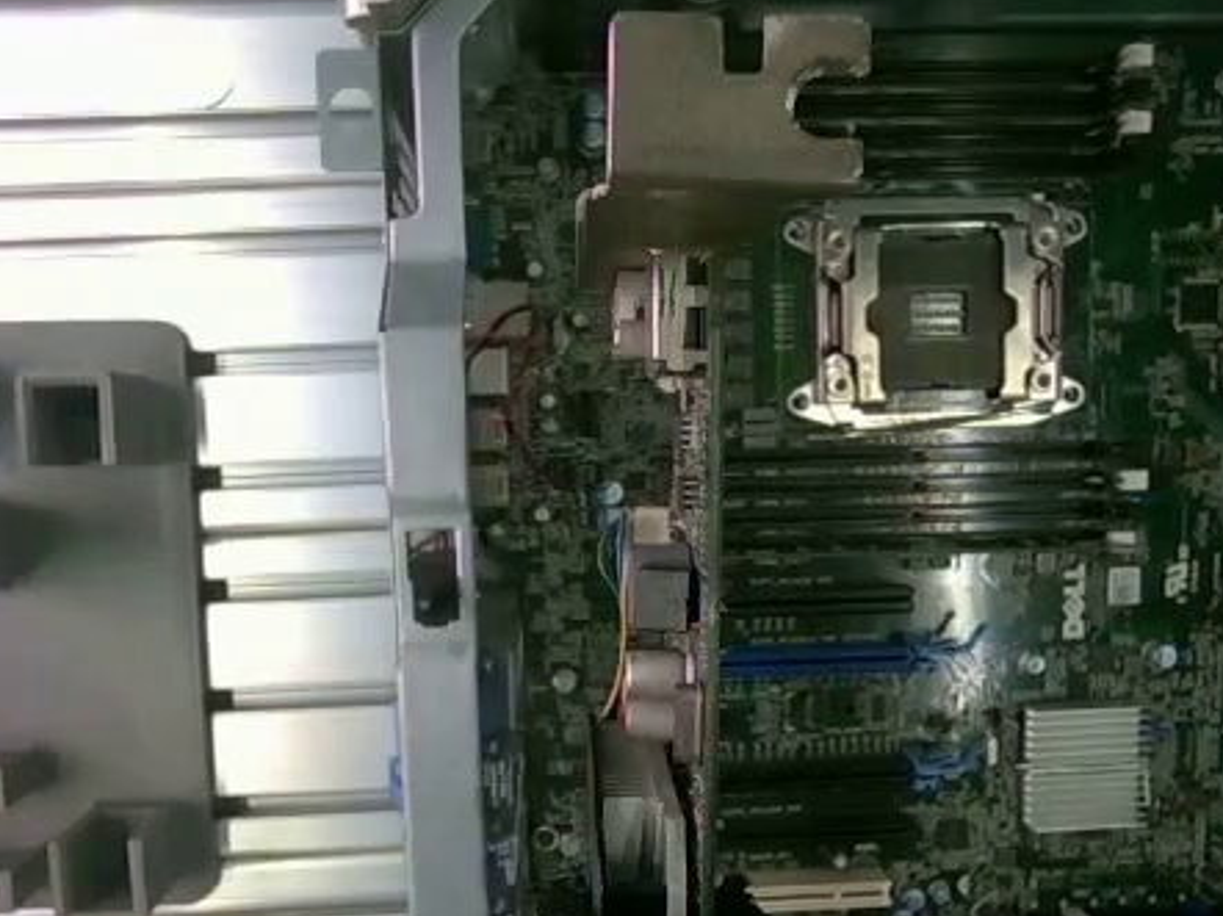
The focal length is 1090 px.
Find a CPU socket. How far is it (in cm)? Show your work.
Location: (939, 291)
Edge pixels: (819, 316), (1062, 312)
Size in pixels = √((1062 - 819)² + (316 - 312)²) = 243 px
Physical size ≈ 8.2 cm
Depth = focal length · physical size / size in pixels = 1090 · 8.2 / 243 = 36.8 cm
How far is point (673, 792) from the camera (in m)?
0.141
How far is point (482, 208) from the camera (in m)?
0.356
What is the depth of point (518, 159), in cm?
35.5
